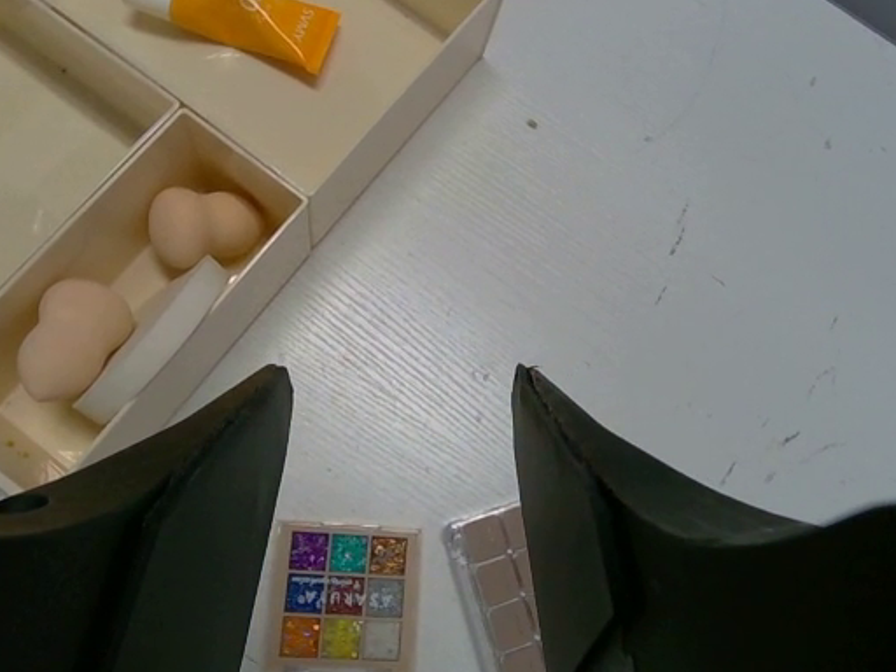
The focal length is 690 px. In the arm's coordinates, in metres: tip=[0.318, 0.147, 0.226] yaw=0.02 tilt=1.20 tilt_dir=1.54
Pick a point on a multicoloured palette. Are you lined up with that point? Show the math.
Multicoloured palette: at (343, 597)
Spot straight below the gripper: (364, 466)
Gap right in the picture: about -0.008 m
Gap up in the picture: about -0.062 m
Picture right, in the arm's axes = (cos(yaw), sin(yaw)) = (cos(0.02), sin(0.02)) = (1.000, 0.020)
Picture up, in the arm's axes = (-sin(yaw), cos(yaw)) = (-0.020, 1.000)
Move = gap right * picture right + gap up * picture up = -0.008 * (1.000, 0.020) + (-0.062) * (-0.020, 1.000) = (-0.007, -0.062) m
New position = tip + move = (0.318, 0.147) + (-0.007, -0.062) = (0.311, 0.085) m
Distance to move = sqrt((-0.007)^2 + (-0.062)^2) = 0.062 m
Lined up (within 0.02 m)? 0.062 >= 0.02, so no
